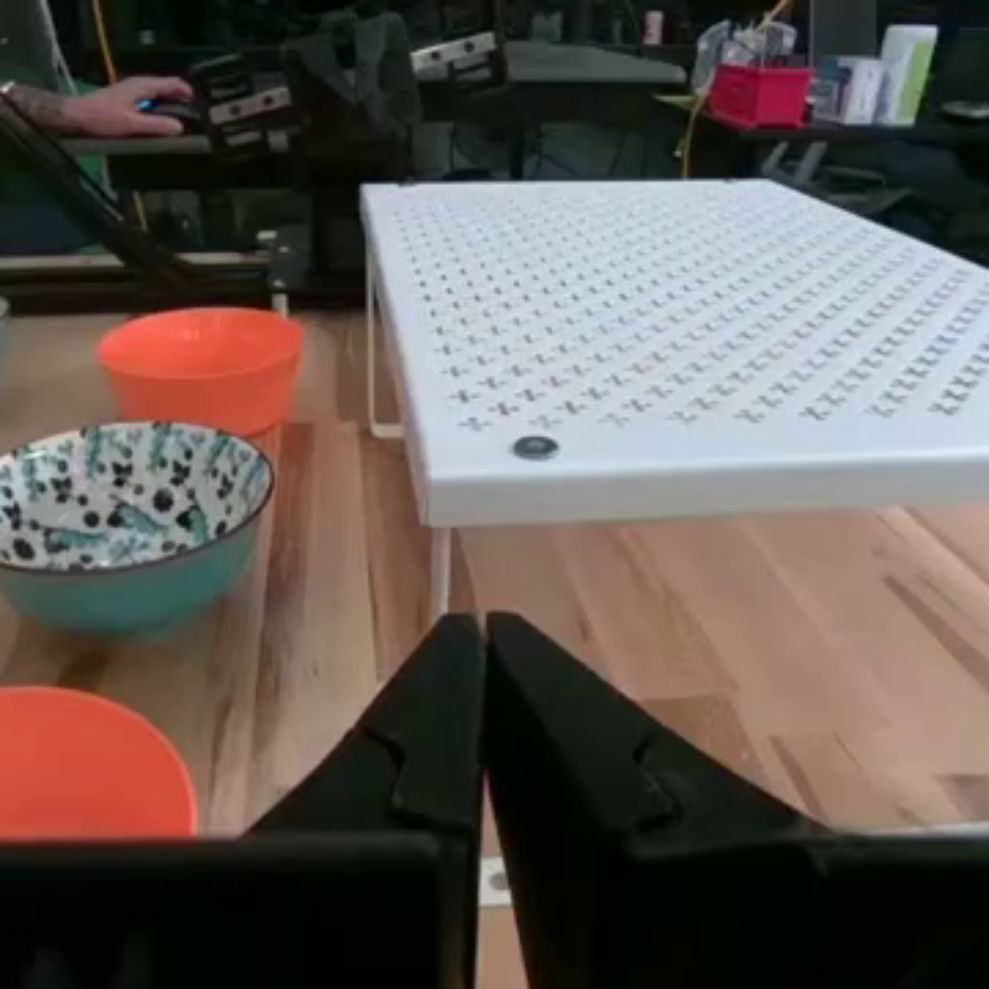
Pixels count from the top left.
Q: What distance separates the orange bowl at <12, 765> from the camera (centimetres)?
A: 25.3 centimetres.
Q: Please report the left/right offset of the orange bowl at <12, 765> from the gripper. I need it in centimetres.
A: Left 12.2 centimetres.
